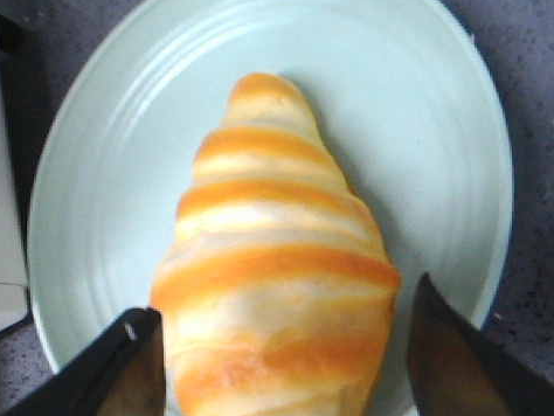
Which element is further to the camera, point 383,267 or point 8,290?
point 8,290

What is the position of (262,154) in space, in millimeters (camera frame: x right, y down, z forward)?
(-5, -17, 182)

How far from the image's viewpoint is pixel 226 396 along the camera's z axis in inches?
6.16

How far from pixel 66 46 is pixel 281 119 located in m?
0.171

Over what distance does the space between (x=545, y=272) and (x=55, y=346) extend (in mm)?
184

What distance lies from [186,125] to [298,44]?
6.1cm

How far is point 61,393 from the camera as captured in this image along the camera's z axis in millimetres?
82

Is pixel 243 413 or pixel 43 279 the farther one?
pixel 43 279

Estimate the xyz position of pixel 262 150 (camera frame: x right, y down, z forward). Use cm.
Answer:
(-0.5, -1.8, 18.3)

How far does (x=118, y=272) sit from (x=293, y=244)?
0.124 metres

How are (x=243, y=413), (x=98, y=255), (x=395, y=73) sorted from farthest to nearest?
(x=98, y=255) > (x=395, y=73) > (x=243, y=413)

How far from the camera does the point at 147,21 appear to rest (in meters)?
0.249

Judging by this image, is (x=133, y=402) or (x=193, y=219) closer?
(x=133, y=402)

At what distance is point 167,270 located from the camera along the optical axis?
0.176 m

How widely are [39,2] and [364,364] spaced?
11.08 inches

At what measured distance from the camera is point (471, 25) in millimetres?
208

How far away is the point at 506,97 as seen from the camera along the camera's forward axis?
19.8 cm

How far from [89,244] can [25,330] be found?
0.063m

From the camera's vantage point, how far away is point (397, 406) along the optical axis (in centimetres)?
17.2

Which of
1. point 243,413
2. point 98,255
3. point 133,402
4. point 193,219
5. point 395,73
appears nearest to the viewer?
point 133,402

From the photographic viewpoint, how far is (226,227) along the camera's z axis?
0.546ft

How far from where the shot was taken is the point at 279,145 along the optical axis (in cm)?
18.4

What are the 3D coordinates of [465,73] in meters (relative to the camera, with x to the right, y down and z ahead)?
(0.058, -0.042, 0.179)
